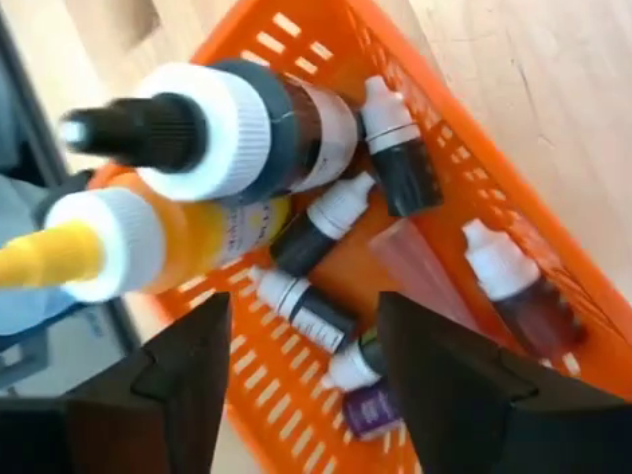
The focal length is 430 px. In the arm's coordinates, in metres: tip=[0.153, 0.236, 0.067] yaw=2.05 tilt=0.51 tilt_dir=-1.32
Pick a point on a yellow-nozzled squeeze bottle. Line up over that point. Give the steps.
Yellow-nozzled squeeze bottle: pixel (153, 239)
Spot straight below the gripper: (372, 245)
Error right in the picture ≈ -0.036 m
Error up in the picture ≈ 0.016 m
Picture right, in the arm's axes = (cos(yaw), sin(yaw)) = (cos(2.05), sin(2.05)) = (-0.461, 0.887)
Picture up, in the arm's axes = (-sin(yaw), cos(yaw)) = (-0.887, -0.461)
Move = error right × picture right + error up × picture up = -0.036 × (-0.461, 0.887) + 0.016 × (-0.887, -0.461) = (0.002, -0.039) m
Goal = tip + move = (0.153, 0.236) + (0.002, -0.039) = (0.155, 0.197) m
Distance to move = √(0.002² + (-0.039)²) = 0.039 m
Lined up already (within 0.02 m)? 0.039 ≥ 0.02, so no
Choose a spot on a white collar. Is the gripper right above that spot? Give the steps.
White collar: pixel (234, 125)
Spot straight below the gripper: (372, 245)
Error right in the picture ≈ -0.015 m
Error up in the picture ≈ 0.044 m
Picture right, in the arm's axes = (cos(yaw), sin(yaw)) = (cos(2.05), sin(2.05)) = (-0.461, 0.887)
Picture up, in the arm's axes = (-sin(yaw), cos(yaw)) = (-0.887, -0.461)
Move = error right × picture right + error up × picture up = -0.015 × (-0.461, 0.887) + 0.044 × (-0.887, -0.461) = (-0.032, -0.034) m
Goal = tip + move = (0.153, 0.236) + (-0.032, -0.034) = (0.121, 0.202) m
Distance to move = √((-0.032)² + (-0.034)²) = 0.047 m
Lined up (within 0.02 m)? 0.047 ≥ 0.02, so no
